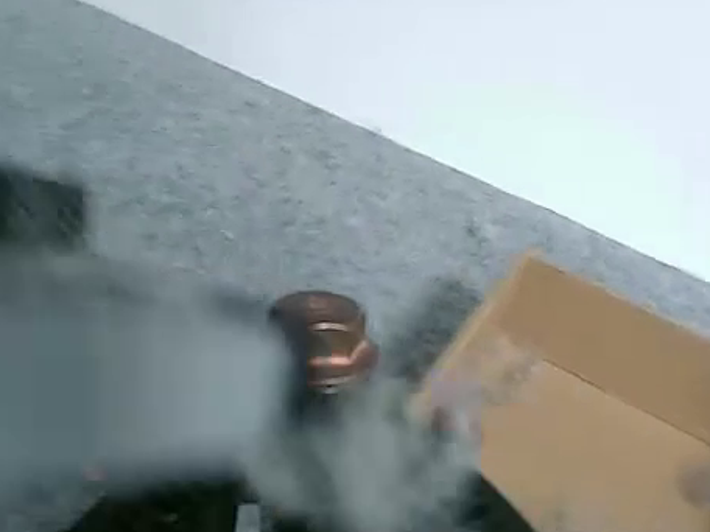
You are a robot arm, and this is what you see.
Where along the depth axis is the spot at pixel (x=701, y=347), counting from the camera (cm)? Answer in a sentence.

The depth of the spot at pixel (x=701, y=347) is 31.2 cm.

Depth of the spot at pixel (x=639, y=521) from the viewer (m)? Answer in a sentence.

The depth of the spot at pixel (x=639, y=521) is 0.279 m.

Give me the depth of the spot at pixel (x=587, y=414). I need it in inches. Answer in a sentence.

Along the camera's viewing axis, the spot at pixel (x=587, y=414) is 12.8 in out.

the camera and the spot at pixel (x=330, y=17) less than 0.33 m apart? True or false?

False

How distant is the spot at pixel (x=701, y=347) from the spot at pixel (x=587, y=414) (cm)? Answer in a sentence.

The estimated distance from the spot at pixel (x=701, y=347) to the spot at pixel (x=587, y=414) is 5.7 cm.

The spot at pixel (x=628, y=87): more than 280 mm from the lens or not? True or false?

True

